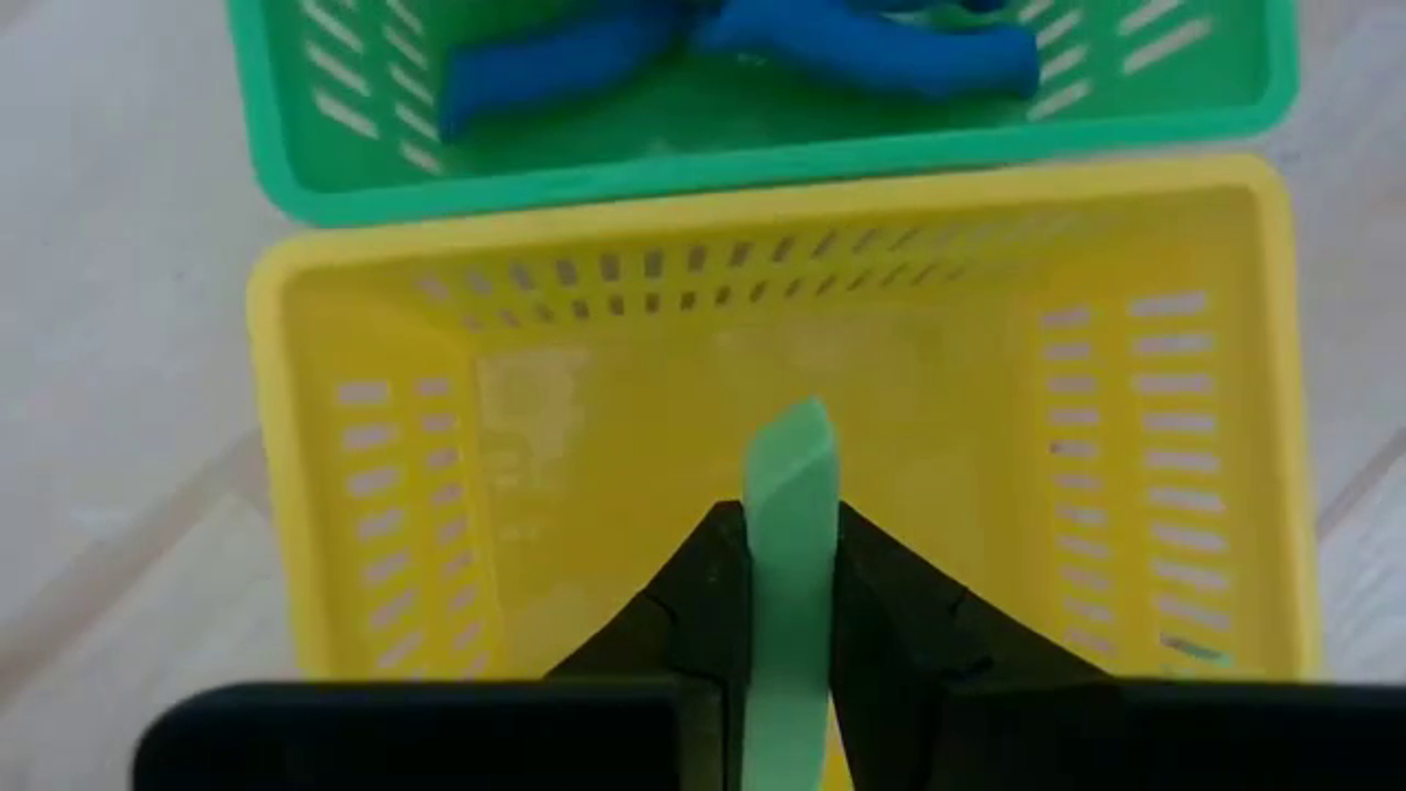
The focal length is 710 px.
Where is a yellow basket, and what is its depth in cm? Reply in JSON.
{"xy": [442, 528], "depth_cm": 13.8}
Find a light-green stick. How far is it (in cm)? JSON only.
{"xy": [789, 552], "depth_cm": 8.9}
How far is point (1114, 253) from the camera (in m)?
0.13
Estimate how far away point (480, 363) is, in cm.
15.4
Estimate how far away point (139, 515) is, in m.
0.15
